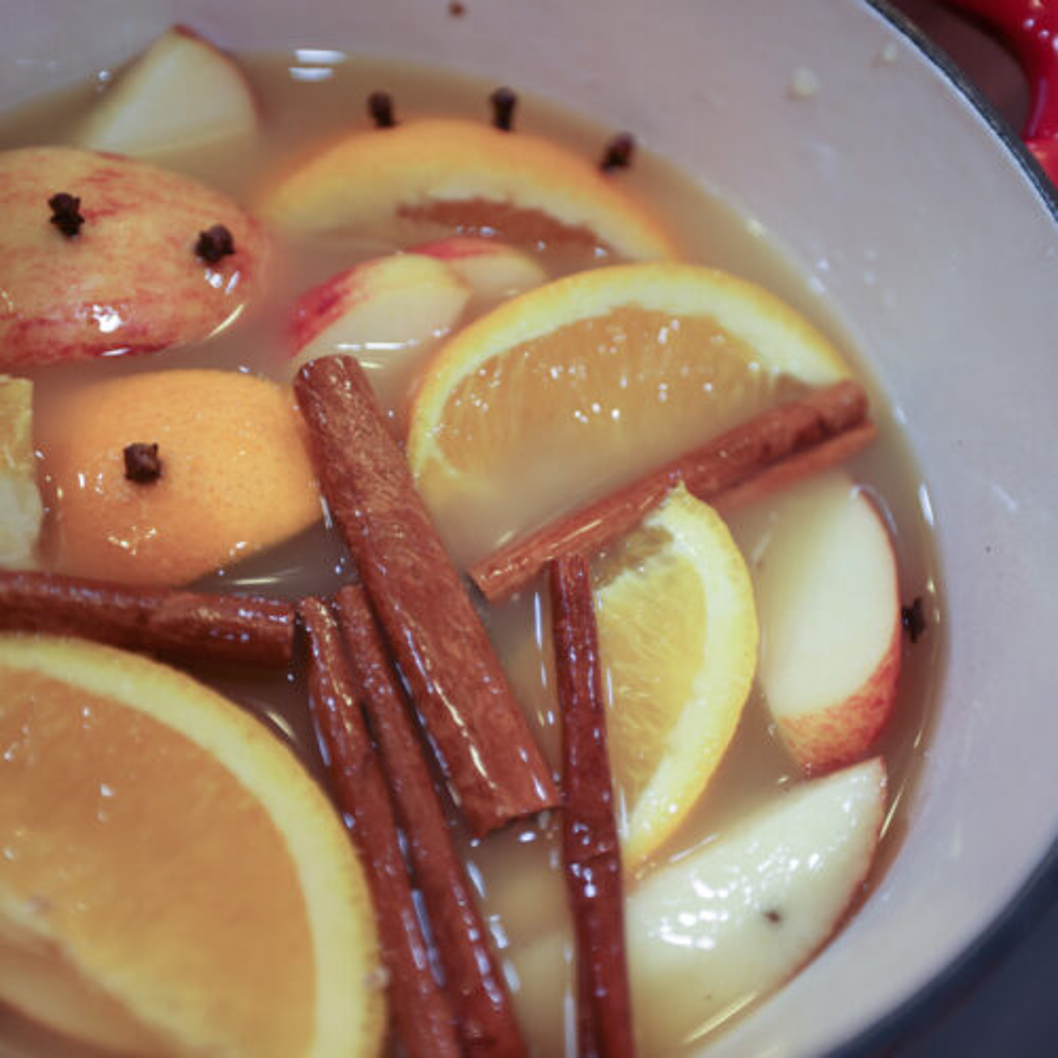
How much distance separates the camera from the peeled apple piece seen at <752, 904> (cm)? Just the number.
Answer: 26.1
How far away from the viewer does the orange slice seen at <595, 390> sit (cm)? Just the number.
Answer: 29.6
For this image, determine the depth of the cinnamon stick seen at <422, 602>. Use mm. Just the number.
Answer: 268
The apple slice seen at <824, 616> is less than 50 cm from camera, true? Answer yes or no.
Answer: Yes
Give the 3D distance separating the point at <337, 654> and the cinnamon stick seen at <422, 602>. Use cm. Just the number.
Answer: 1.5
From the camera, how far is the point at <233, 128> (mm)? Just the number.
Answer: 324
